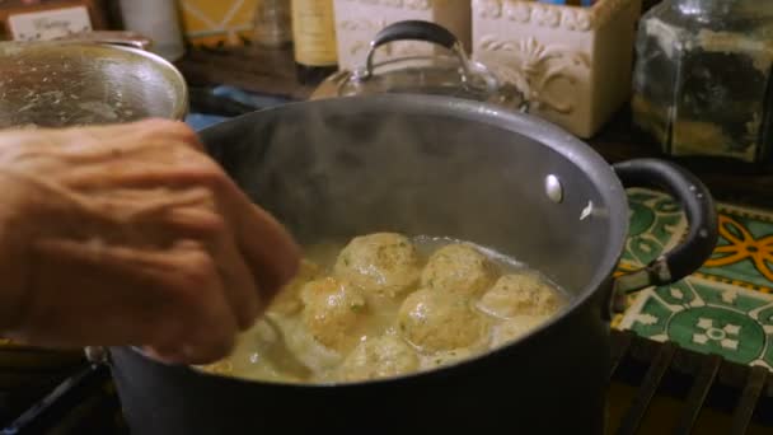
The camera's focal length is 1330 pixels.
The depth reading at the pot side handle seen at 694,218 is 64.9 cm.
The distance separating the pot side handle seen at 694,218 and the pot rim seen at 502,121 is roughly 13.7 cm.
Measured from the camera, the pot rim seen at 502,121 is 74.1 cm away.
